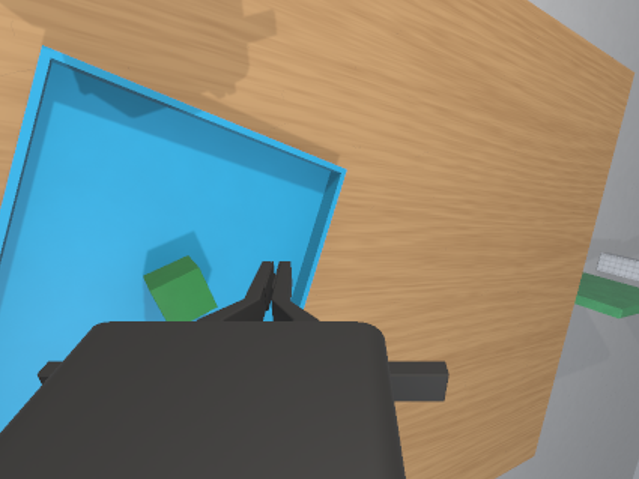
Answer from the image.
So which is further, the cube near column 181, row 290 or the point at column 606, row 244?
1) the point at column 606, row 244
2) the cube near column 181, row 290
1)
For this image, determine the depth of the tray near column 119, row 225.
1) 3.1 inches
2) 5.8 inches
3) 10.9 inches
3)
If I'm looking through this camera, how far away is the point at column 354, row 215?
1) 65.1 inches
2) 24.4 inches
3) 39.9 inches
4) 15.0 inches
4)
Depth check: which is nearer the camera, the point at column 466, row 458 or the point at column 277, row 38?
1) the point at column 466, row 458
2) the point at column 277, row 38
2)
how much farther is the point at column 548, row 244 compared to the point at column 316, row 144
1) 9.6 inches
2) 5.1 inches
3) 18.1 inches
1)
